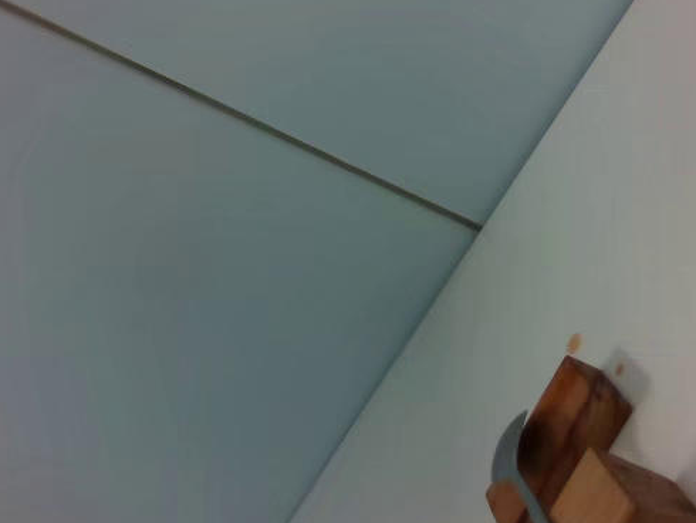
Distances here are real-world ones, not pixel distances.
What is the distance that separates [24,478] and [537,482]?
37.7cm

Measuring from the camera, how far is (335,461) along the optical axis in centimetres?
55.4

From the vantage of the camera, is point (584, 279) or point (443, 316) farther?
point (443, 316)

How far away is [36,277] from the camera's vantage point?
481 millimetres

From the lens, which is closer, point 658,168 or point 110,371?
point 658,168

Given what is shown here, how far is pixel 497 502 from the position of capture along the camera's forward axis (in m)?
0.302

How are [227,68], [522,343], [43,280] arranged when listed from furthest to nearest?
[43,280] > [227,68] > [522,343]

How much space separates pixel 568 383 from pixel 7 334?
337mm

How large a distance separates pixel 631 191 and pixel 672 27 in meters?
0.084

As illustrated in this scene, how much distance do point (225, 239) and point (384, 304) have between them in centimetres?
10.1

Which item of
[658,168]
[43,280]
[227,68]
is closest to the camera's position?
[658,168]

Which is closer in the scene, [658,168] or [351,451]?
[658,168]

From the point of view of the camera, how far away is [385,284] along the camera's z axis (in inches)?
19.65

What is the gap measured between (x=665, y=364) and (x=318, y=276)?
24.9 centimetres

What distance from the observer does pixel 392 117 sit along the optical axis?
45.0 centimetres

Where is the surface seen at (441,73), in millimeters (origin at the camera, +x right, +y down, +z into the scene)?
(48, -97, 440)

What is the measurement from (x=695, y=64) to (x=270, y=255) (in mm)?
243

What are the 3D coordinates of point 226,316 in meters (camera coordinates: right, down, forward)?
(-0.070, 0.032, 0.501)

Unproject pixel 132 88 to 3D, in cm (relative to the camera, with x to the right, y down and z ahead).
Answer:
(-10.7, -8.6, 43.3)

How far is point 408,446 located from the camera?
0.448 meters

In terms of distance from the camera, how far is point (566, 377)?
0.969ft

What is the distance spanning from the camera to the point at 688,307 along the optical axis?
276 mm

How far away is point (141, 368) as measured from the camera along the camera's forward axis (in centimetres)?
51.6
